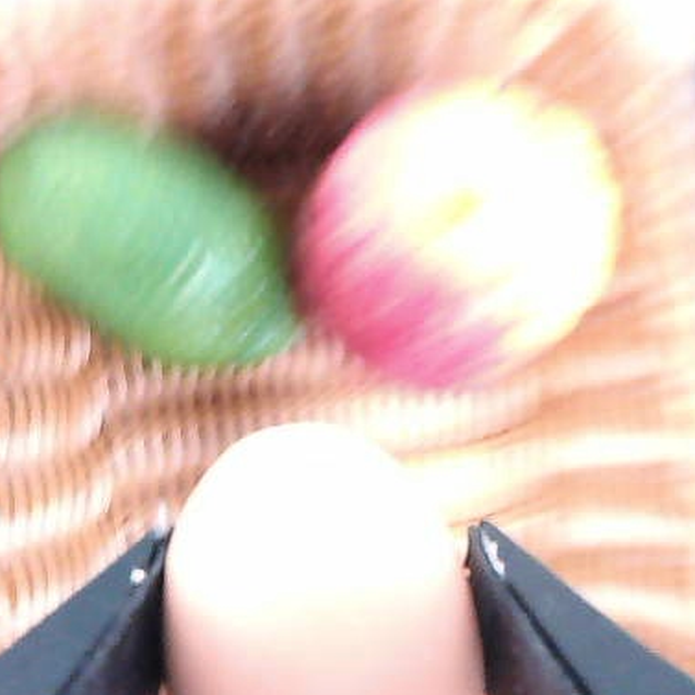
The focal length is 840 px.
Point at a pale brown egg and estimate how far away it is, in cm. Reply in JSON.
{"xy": [325, 649], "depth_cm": 10.2}
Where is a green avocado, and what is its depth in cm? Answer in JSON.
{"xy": [118, 216], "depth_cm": 19.6}
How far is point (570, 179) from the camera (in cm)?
19.5
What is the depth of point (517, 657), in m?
0.10
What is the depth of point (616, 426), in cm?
22.2
